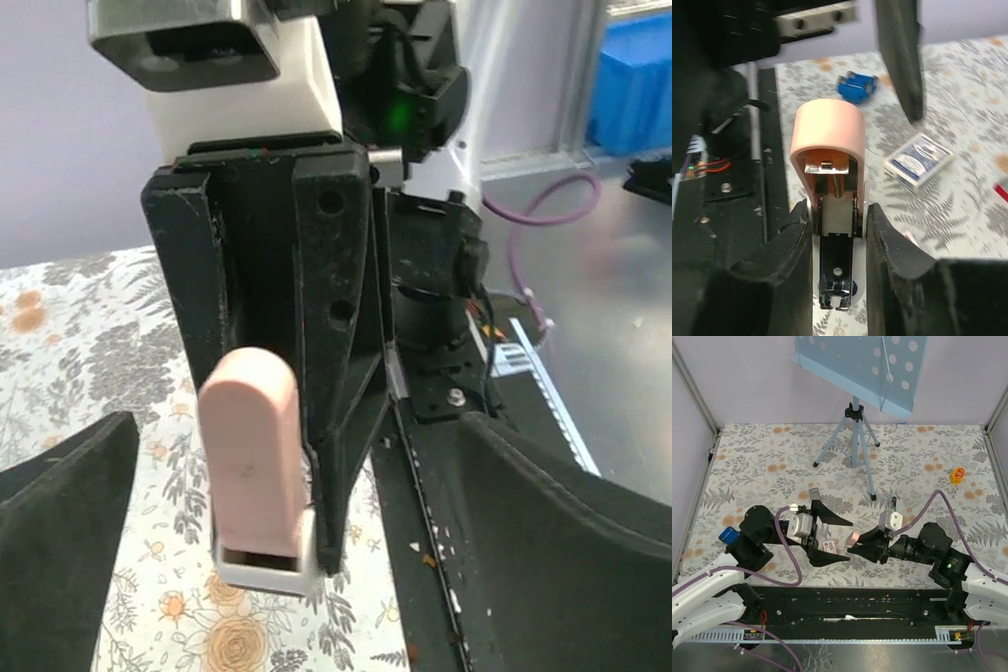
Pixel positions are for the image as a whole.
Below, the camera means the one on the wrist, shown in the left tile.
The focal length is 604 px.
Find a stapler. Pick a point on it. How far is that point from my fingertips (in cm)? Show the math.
Where the fingertips would meet: pixel (300, 418), depth ≈ 14.9 cm
Stapler: pixel (252, 469), depth ≈ 15.2 cm
Forward = object depth − fingertip depth = 15.2 − 14.9 = 0.3 cm
Right of the fingertips ≈ -1.2 cm
Down from the fingertips ≈ 1.3 cm
Total distance = √(forward² + right² + down²) = √(0.3² + (-1.2)² + 1.3²) = 1.8 cm
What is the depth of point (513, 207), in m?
0.70
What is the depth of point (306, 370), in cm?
18.1
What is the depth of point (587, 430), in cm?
46.8
